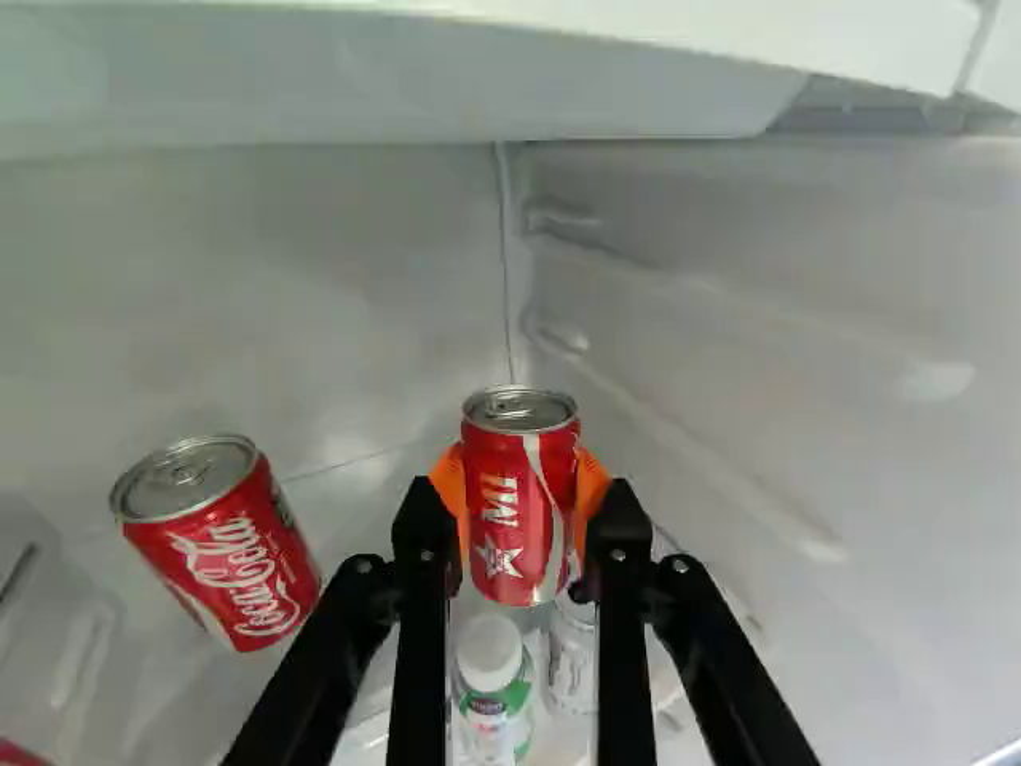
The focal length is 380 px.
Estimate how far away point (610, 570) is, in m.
0.121
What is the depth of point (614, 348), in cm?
25.3
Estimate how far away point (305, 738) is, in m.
0.083
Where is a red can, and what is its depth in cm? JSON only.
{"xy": [200, 506], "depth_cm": 15.0}
